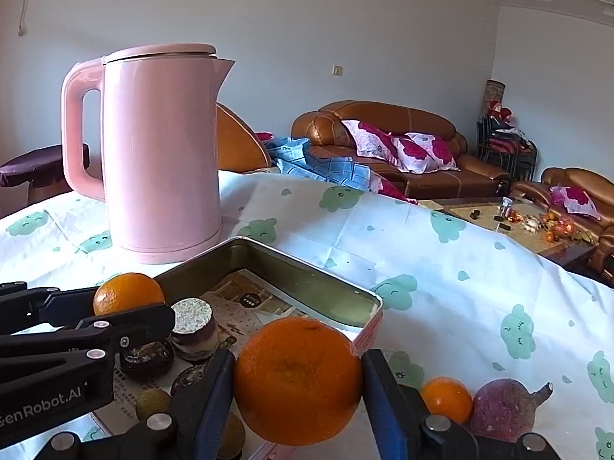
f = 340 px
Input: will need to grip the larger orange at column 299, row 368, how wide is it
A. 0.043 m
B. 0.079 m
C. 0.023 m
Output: A
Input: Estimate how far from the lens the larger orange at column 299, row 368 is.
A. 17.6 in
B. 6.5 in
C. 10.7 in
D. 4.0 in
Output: D
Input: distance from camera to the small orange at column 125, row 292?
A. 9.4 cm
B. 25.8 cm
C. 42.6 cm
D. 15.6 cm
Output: D
